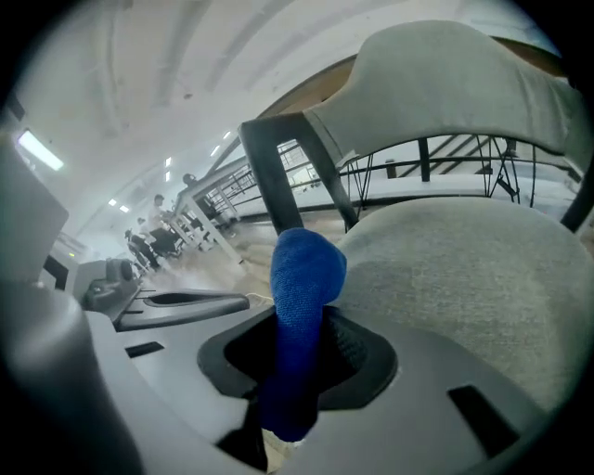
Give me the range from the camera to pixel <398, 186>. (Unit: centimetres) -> About 85.7 centimetres.
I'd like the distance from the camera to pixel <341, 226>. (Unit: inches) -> About 37.5 inches.
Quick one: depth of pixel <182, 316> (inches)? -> About 2.7 inches.
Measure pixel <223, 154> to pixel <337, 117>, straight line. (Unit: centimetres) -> About 189.9 centimetres.
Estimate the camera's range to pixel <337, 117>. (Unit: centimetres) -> About 18.0 centimetres.
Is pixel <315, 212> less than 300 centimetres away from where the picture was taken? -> Yes.
